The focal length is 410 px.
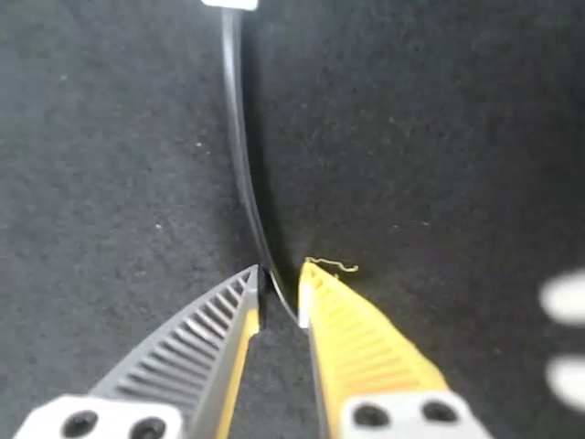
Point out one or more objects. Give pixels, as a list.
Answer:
- black cord (239, 155)

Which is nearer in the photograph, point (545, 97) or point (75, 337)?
point (545, 97)

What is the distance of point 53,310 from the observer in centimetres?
14.1

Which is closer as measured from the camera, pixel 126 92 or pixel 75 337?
pixel 126 92

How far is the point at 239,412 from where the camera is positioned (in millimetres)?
152

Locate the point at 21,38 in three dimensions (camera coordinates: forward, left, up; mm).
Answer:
(108, 68, 46)

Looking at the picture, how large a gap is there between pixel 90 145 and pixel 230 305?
60 mm

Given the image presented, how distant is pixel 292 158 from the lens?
116mm

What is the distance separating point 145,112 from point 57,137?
27 mm

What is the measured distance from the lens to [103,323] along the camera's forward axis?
0.14 metres

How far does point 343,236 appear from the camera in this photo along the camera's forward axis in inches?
4.91

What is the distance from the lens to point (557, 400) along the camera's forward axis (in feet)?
0.48

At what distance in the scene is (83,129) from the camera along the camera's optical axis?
116 millimetres

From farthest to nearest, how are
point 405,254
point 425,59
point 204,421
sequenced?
point 405,254
point 425,59
point 204,421

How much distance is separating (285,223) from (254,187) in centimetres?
1.4

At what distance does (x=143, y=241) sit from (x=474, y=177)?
0.327ft

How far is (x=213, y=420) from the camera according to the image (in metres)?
0.08

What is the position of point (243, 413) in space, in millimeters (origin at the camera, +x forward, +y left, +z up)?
(153, 14, -73)
